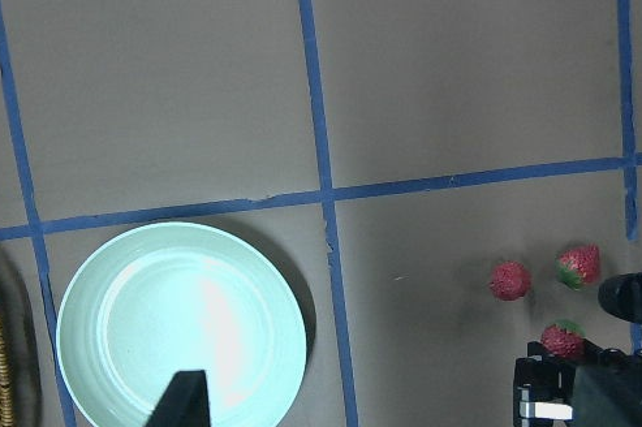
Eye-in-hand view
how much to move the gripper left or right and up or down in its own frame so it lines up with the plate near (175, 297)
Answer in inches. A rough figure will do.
6 inches left / 3 inches down.
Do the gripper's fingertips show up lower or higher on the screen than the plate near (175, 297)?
Lower.
